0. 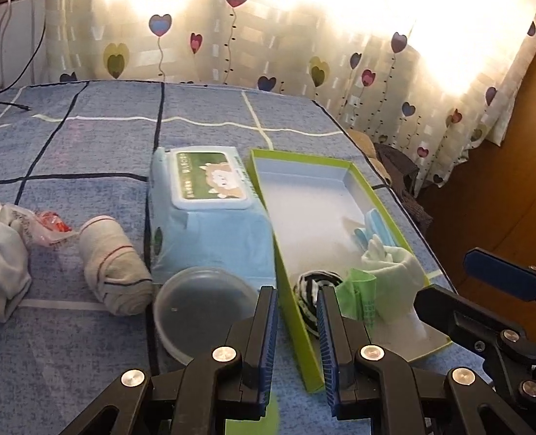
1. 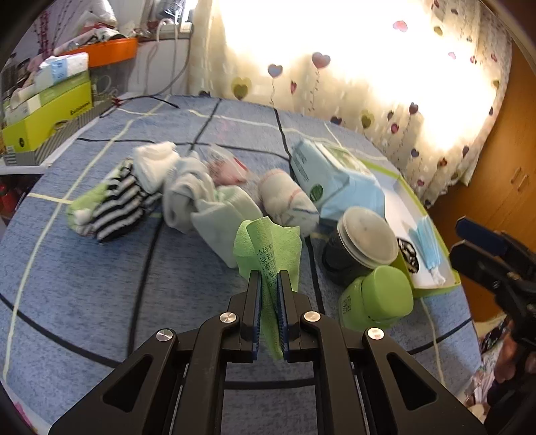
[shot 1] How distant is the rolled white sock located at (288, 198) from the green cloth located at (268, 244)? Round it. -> roughly 4 inches
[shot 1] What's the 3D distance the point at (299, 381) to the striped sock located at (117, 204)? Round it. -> roughly 9 inches
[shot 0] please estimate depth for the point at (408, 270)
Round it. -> roughly 9 inches
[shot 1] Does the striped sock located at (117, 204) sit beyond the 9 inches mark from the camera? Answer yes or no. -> no
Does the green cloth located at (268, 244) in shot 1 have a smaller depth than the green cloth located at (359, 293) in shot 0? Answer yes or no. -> yes
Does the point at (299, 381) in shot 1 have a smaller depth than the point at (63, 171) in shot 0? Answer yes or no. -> yes
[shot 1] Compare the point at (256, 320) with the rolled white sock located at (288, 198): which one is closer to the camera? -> the point at (256, 320)
